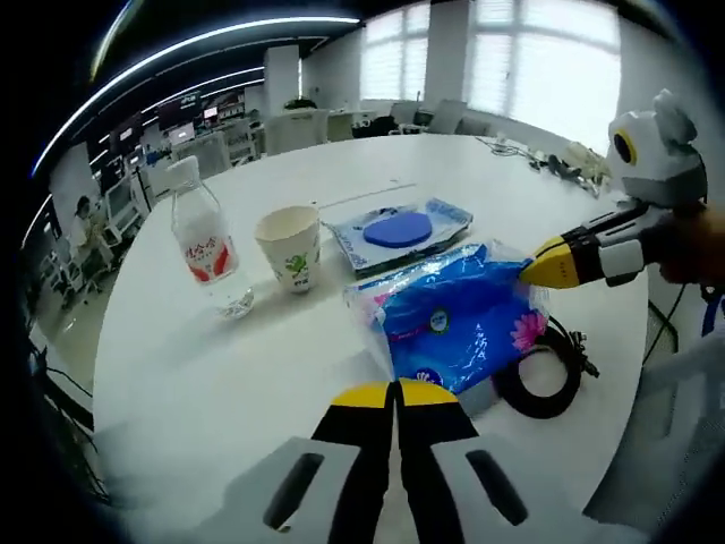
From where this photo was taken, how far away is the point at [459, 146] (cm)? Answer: around 93.2 cm
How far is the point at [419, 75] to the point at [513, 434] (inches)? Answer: around 146.9 in
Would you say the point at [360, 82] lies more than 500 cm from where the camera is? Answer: no
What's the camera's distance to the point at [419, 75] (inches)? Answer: around 94.7 in
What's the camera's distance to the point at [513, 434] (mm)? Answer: around 153 mm
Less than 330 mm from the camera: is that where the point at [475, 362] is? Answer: yes
